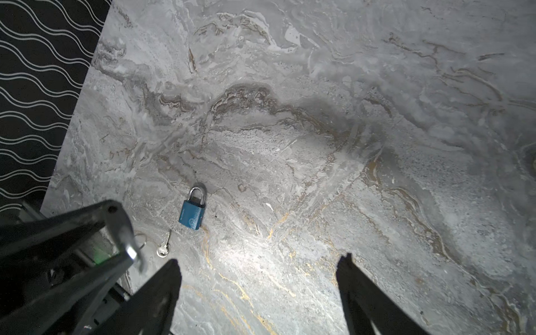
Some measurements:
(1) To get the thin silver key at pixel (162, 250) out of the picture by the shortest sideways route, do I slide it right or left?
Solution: left
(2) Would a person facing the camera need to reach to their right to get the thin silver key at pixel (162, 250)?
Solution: yes
